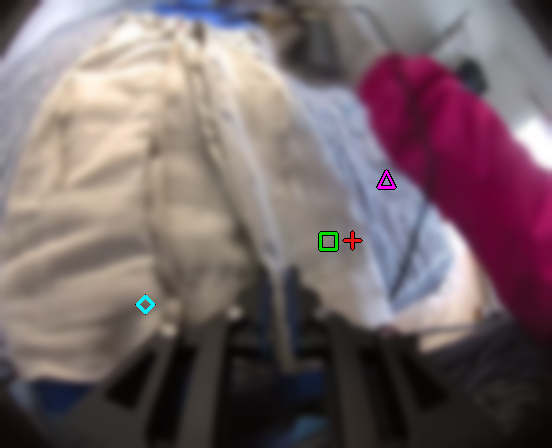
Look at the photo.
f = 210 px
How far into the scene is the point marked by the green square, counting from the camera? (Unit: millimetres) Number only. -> 150
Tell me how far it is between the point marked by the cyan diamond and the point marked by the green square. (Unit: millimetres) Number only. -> 125
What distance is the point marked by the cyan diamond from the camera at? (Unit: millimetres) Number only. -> 84
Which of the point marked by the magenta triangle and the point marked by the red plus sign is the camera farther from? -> point marked by the magenta triangle
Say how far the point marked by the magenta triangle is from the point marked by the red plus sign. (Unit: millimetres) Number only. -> 209
